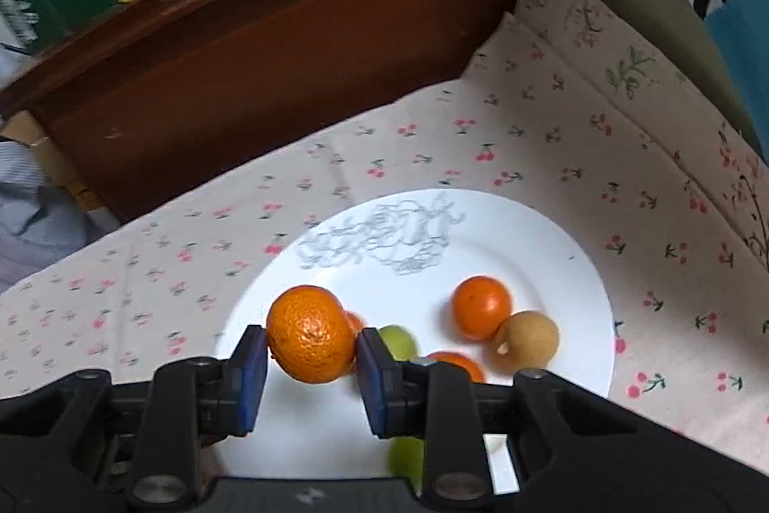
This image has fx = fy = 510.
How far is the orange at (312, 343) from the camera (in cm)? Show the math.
Real size ~ 3.1 cm
Endpoints: (291, 288), (327, 382)
Size in pixels = sqrt((327 - 291)**2 + (382 - 288)**2) = 101 px
Depth = focal length * real size / size in pixels = 510 * 3.1 / 101 = 15.7 cm
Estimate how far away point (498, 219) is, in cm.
26.9
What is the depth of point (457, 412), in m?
0.078
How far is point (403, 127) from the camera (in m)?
0.377
